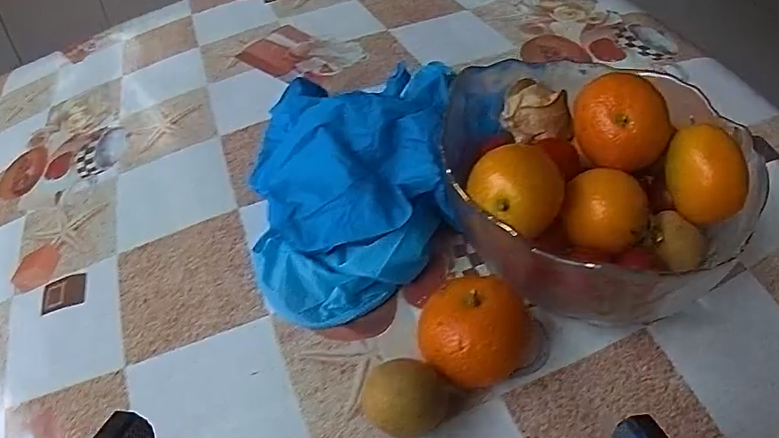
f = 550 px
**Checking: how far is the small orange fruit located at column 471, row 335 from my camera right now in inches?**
Approximately 6 inches.

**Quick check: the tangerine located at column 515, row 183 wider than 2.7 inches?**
No.

